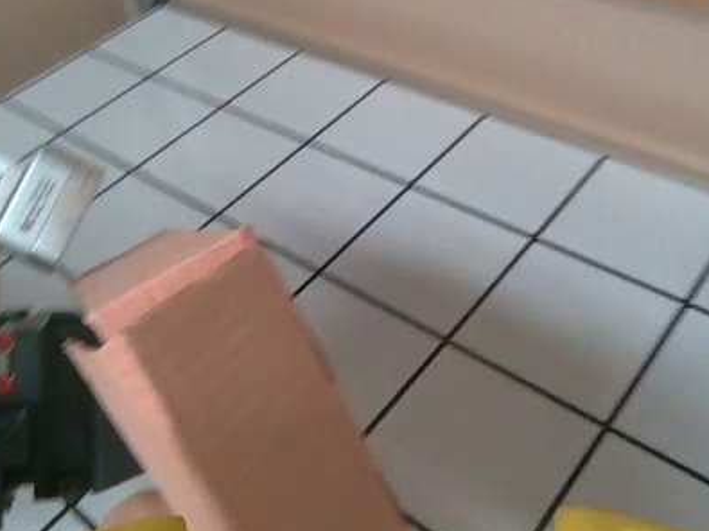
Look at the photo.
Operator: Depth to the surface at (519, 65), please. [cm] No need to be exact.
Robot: 55 centimetres
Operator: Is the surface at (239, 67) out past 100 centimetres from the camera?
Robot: No
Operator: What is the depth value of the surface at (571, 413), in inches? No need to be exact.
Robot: 15 inches
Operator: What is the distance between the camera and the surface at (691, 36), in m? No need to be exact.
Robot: 0.45 metres
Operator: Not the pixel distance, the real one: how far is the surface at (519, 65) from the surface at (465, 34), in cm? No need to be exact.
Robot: 5 centimetres
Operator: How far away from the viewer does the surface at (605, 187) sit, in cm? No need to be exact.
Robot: 49 centimetres
